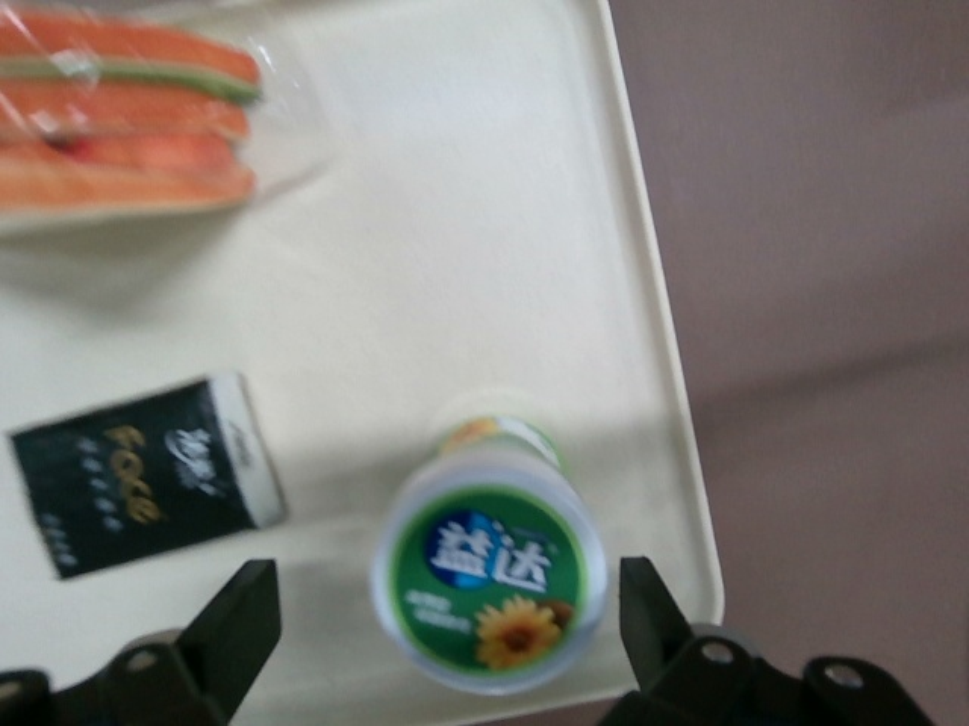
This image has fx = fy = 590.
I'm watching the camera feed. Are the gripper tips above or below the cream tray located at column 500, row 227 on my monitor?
Below
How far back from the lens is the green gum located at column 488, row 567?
13.0 centimeters
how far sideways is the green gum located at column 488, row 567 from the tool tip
Right: 0.9 centimeters
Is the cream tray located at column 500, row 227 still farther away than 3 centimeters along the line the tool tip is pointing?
Yep
